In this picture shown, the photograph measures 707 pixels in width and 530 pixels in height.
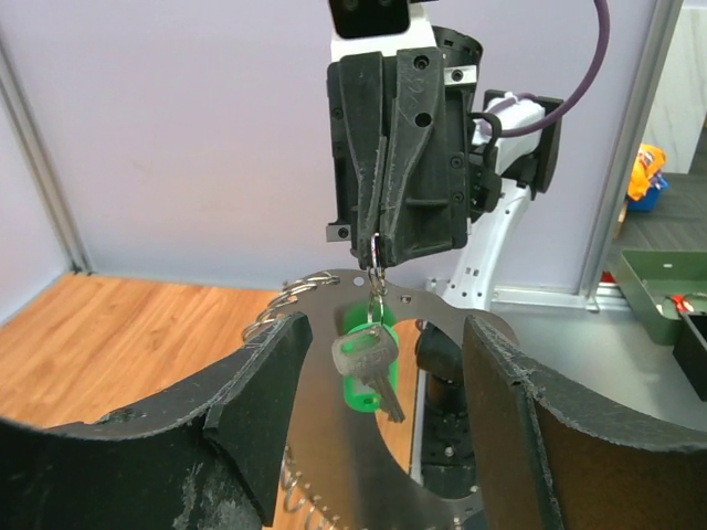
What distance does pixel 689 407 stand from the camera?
0.630 metres

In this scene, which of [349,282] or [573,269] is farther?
[573,269]

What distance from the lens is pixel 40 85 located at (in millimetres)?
841

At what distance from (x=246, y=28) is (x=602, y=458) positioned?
2.634 feet

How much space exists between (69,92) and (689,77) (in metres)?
3.843

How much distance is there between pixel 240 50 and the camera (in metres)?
0.754

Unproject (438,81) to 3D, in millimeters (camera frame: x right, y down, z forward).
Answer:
(40, -88, 225)

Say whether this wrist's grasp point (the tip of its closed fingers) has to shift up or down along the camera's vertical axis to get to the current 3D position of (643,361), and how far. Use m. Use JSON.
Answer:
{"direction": "down", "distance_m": 0.132}

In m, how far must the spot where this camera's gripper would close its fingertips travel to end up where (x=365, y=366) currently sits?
0.032

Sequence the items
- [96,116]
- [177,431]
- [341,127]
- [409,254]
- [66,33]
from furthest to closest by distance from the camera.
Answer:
[96,116] → [66,33] → [341,127] → [409,254] → [177,431]

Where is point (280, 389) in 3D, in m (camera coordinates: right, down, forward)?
(-0.018, 0.031, 0.120)

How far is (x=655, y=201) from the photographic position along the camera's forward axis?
9.393 feet

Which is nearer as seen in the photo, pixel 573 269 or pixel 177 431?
pixel 177 431

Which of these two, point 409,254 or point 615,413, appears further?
point 409,254

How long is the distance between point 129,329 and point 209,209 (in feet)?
0.840

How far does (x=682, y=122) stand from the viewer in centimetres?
334.5

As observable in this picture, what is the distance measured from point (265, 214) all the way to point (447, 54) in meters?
0.644

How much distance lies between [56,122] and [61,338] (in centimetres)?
38.2

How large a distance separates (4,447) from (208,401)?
0.148 ft

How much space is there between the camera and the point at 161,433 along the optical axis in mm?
62

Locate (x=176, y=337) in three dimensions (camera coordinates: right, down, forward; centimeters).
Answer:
(-28.9, 11.9, 79.9)

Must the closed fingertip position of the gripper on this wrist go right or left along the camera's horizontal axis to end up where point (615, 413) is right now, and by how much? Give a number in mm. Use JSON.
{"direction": "right", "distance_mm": 34}

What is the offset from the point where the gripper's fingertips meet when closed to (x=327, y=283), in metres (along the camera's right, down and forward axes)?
(-0.018, -0.012, 0.029)

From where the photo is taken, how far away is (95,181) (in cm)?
92.8

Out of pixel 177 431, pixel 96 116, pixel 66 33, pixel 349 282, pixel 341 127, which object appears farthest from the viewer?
pixel 96 116

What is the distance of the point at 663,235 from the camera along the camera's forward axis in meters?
2.649

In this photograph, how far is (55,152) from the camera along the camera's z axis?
2.979ft
